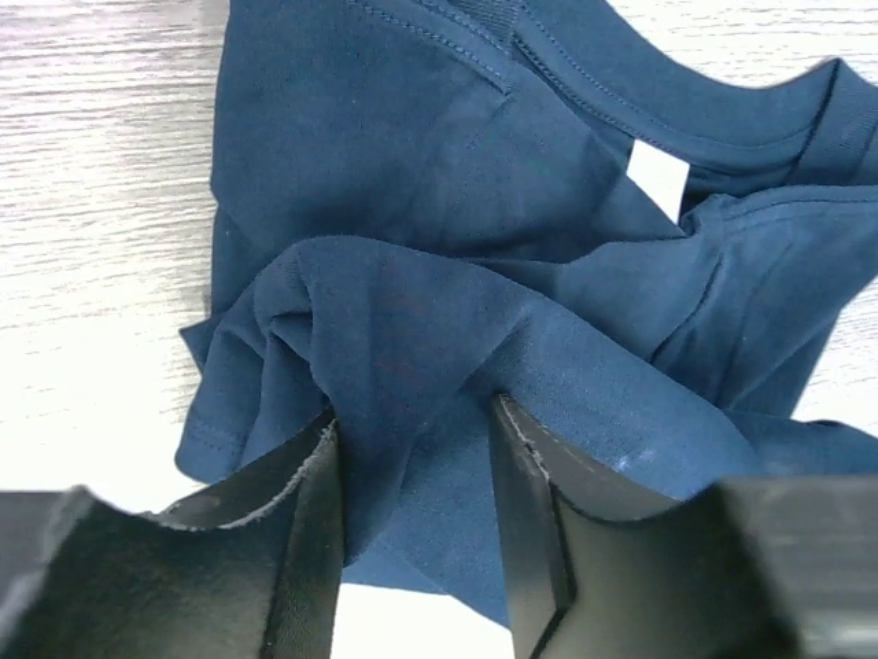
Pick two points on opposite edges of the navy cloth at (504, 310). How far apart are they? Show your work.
Real size ≈ 23.5 cm
Opposite edges: (211, 310), (838, 310)
Size in pixels = 838 - 211 = 627 px
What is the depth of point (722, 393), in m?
0.226
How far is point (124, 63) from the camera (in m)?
0.151
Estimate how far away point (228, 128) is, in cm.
15.4
